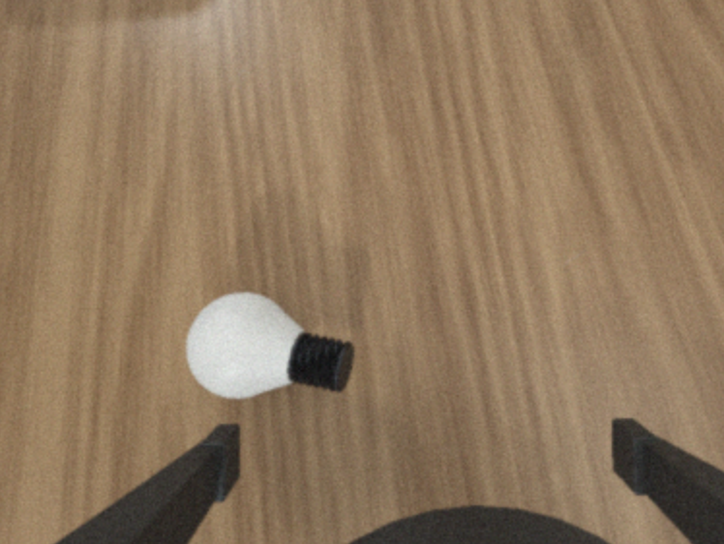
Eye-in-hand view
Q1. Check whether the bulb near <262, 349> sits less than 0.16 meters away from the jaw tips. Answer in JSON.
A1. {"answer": true}

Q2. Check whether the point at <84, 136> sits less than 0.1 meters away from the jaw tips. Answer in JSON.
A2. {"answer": false}

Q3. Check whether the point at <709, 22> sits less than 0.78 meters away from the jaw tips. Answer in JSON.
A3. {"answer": true}

